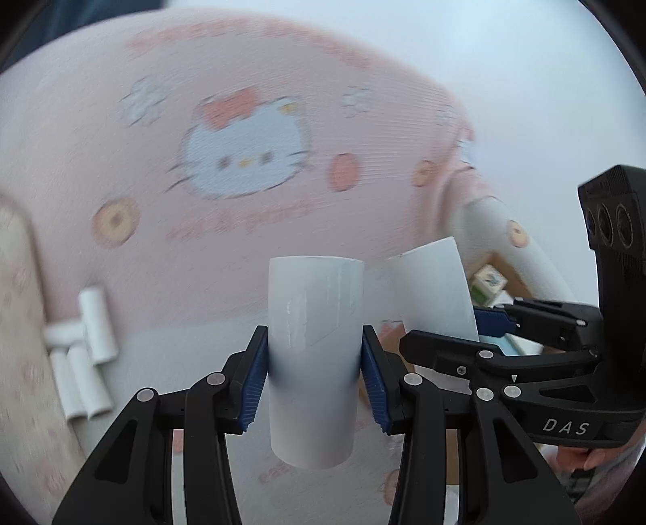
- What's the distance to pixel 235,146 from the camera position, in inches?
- about 10.6 inches
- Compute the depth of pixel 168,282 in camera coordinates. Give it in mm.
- about 303 millimeters
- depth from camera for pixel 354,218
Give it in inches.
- about 16.7 inches
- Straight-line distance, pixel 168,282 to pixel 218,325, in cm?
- about 9.8 centimeters
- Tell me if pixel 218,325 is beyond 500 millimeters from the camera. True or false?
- false
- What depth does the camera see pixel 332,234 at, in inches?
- about 16.2 inches
